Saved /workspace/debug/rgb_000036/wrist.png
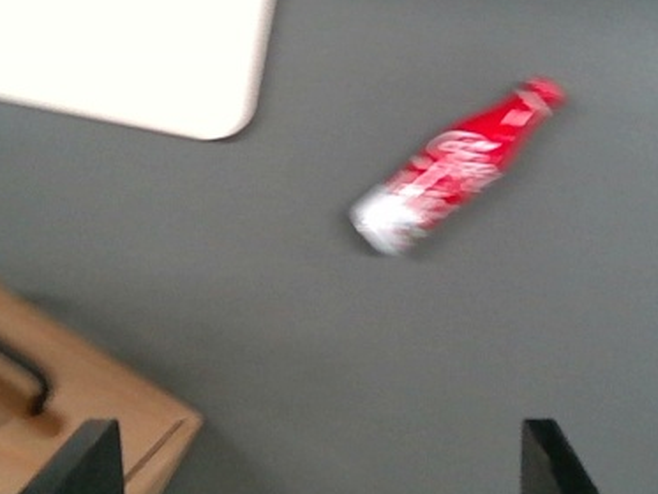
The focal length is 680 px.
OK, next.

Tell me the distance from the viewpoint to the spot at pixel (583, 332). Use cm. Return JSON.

{"answer_cm": 59.3}

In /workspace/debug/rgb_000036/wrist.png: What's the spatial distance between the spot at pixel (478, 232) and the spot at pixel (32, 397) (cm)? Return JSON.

{"answer_cm": 38.2}

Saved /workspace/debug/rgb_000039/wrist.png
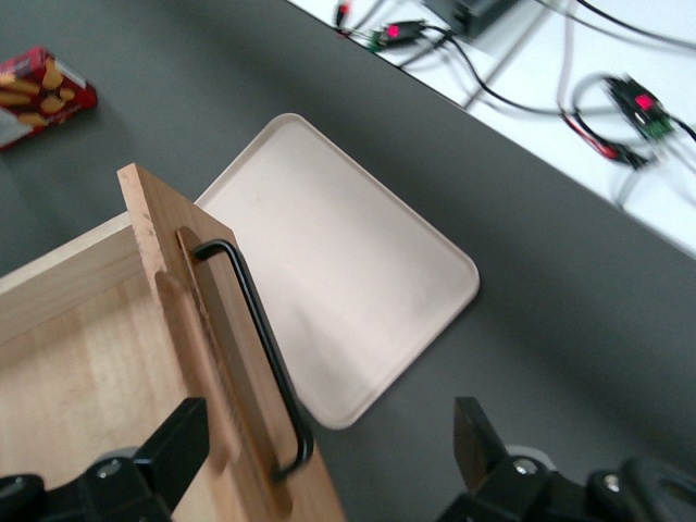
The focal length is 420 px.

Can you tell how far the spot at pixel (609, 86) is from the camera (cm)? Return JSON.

{"answer_cm": 52.7}

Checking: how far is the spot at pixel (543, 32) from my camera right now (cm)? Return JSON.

{"answer_cm": 56.8}

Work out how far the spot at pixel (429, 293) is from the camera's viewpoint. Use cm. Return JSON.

{"answer_cm": 52.3}

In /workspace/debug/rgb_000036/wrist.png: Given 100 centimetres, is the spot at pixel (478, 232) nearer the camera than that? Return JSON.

{"answer": true}

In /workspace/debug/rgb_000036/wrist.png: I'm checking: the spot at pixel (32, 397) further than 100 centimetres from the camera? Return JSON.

{"answer": false}

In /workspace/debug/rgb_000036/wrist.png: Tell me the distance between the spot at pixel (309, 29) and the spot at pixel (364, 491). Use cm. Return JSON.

{"answer_cm": 42.5}

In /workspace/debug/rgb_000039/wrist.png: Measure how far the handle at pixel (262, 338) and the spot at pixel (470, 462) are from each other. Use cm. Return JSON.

{"answer_cm": 14.1}

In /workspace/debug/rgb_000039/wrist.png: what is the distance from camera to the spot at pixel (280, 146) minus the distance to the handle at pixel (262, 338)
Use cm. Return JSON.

{"answer_cm": 38.7}

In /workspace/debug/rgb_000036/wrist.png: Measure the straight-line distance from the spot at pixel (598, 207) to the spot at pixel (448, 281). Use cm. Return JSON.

{"answer_cm": 14.4}

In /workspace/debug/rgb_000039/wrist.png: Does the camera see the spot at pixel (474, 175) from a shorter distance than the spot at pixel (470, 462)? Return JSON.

{"answer": false}

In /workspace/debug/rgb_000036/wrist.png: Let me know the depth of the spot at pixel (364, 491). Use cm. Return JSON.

{"answer_cm": 64.8}

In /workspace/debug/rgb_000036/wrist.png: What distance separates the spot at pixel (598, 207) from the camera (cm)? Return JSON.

{"answer_cm": 57.2}

